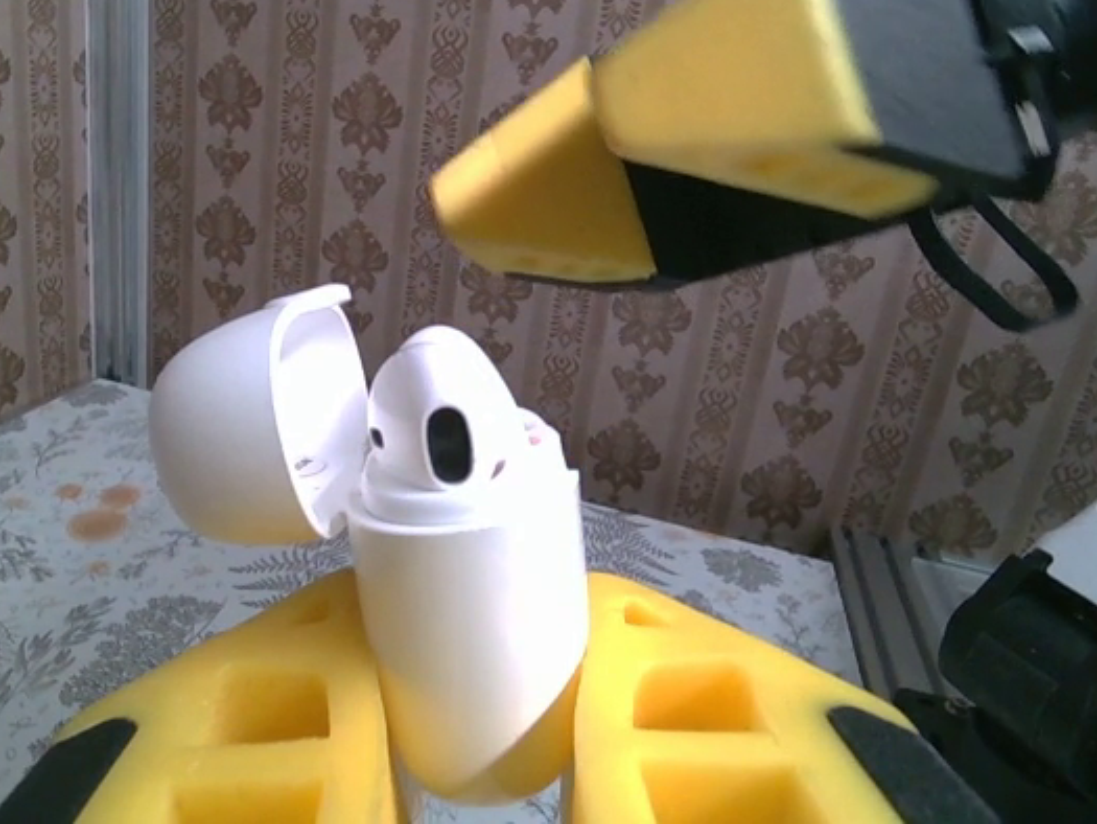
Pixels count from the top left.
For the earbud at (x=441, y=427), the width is 1.3 centimetres.
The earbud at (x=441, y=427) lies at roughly 6.7 centimetres from the camera.
